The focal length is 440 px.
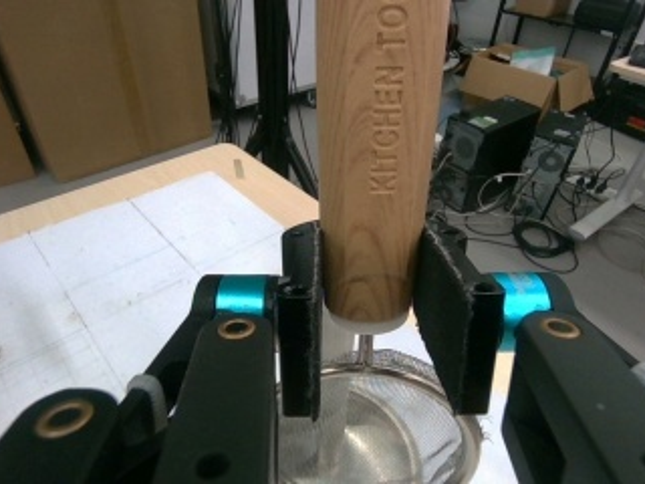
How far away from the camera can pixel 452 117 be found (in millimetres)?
1612

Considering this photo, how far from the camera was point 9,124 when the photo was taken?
1.645 m

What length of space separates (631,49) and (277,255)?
2710 millimetres

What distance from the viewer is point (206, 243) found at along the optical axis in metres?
0.551

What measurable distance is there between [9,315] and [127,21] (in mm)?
1558

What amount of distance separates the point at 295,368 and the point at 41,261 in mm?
549

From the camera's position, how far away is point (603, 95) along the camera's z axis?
2.445 meters

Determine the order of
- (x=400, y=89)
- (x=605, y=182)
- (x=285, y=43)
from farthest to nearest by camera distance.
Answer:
(x=605, y=182) > (x=285, y=43) > (x=400, y=89)

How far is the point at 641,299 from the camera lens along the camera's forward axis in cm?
140.6

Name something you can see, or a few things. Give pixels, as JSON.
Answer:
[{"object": "mesh bowl", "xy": [381, 432]}]

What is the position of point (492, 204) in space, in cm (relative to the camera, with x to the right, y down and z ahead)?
(68.3, -14.9, 174.9)

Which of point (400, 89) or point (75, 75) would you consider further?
point (75, 75)

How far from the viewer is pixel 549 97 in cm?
218.5

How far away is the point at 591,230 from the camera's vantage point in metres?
1.574

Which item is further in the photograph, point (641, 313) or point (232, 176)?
point (641, 313)

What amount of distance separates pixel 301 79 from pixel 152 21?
94.7cm

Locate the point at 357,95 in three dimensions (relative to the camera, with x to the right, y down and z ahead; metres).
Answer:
(0.007, -0.028, 0.084)

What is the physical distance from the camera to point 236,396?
0.054 meters
